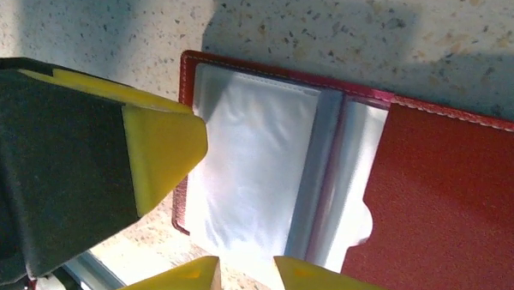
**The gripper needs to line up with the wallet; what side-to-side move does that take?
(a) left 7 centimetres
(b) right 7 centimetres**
(b)

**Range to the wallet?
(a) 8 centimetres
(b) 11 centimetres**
(b)

